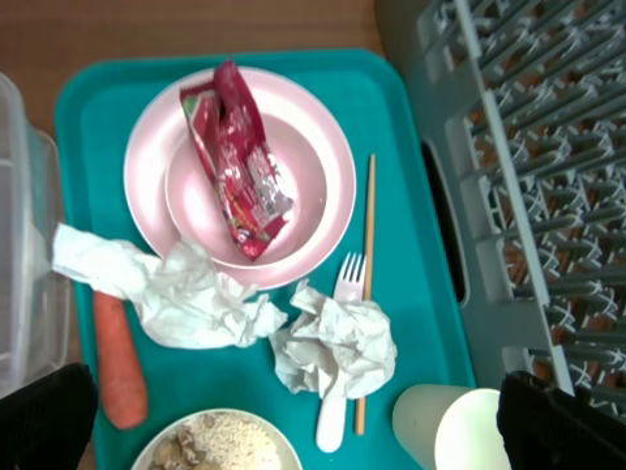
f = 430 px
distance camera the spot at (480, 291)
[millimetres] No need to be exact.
354mm
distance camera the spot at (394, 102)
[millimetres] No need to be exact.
403mm
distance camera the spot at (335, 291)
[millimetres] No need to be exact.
358mm
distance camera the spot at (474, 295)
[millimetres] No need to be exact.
361mm
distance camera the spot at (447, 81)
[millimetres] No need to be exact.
352mm
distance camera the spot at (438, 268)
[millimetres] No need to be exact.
383mm
